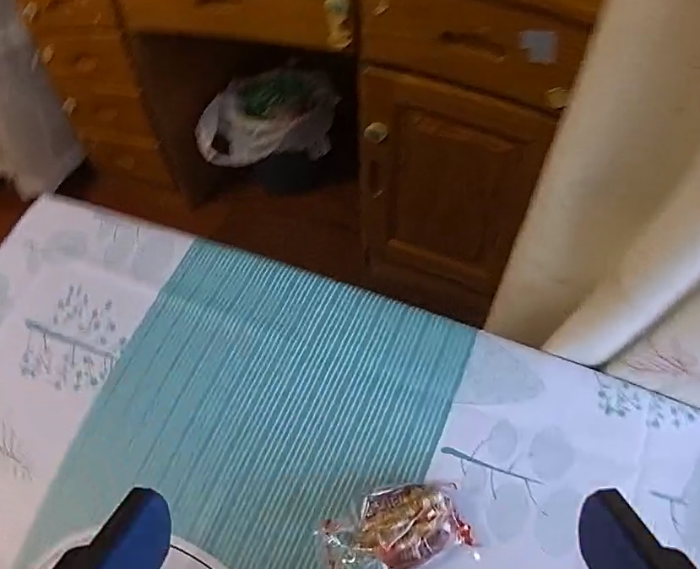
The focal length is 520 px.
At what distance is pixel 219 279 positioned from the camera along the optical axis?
377 mm

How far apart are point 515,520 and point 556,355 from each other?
0.119 meters

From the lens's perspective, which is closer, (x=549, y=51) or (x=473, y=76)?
(x=549, y=51)

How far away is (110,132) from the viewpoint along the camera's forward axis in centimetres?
113.9

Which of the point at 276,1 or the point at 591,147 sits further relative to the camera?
the point at 276,1

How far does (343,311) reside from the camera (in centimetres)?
35.9

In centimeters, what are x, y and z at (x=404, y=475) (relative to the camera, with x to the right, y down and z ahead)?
(3.3, 11.5, 29.4)

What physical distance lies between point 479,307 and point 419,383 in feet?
2.534

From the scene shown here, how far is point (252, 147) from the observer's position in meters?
1.152

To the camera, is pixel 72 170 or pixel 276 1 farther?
pixel 72 170

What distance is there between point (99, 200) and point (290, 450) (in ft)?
4.081

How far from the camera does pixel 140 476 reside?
298 mm

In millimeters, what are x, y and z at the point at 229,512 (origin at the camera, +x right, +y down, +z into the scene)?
(-75, 136, 285)

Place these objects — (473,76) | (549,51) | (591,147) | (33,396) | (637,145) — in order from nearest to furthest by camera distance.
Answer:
(637,145) → (591,147) → (33,396) → (549,51) → (473,76)

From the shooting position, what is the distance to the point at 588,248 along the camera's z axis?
276mm

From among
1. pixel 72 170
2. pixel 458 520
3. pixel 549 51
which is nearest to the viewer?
pixel 458 520

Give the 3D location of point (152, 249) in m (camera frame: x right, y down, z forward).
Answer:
(-0.160, -0.031, 0.398)

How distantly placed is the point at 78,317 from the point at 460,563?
12.91 inches

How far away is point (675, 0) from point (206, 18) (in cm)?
79.0

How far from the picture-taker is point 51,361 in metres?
0.346

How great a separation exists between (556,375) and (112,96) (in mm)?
1087

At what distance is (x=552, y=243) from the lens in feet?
0.979

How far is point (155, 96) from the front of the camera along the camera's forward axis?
1011mm
